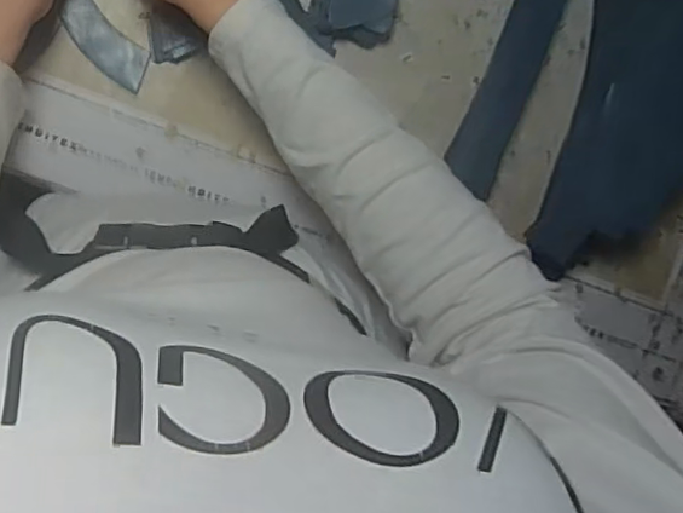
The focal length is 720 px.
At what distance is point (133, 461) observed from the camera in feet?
0.614

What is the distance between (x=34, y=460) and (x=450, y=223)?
0.761 feet

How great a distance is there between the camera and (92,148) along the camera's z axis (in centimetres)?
44.4

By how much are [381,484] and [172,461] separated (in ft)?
0.179

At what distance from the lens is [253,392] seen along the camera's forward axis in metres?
0.216

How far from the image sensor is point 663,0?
0.442m

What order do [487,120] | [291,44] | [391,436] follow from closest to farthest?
1. [391,436]
2. [291,44]
3. [487,120]

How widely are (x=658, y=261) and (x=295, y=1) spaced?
32.0 centimetres

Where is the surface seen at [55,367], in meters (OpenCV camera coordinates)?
(-0.079, 0.030, 0.196)

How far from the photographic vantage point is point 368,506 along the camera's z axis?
19.8cm

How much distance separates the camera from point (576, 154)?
1.641ft

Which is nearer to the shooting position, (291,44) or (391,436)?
(391,436)

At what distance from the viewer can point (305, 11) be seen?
0.459 metres

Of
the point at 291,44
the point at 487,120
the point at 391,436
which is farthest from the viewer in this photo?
the point at 487,120

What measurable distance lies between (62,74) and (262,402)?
0.304 m

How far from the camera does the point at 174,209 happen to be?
46.6 cm

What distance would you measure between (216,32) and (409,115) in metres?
0.187

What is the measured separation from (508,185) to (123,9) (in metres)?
0.293

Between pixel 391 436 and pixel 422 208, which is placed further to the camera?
pixel 422 208

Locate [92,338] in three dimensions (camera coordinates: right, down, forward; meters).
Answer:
(-0.073, 0.023, 0.209)

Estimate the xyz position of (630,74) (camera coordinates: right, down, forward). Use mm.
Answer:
(174, -115, 462)

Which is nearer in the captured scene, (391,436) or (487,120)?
(391,436)

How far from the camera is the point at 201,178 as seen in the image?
0.465m
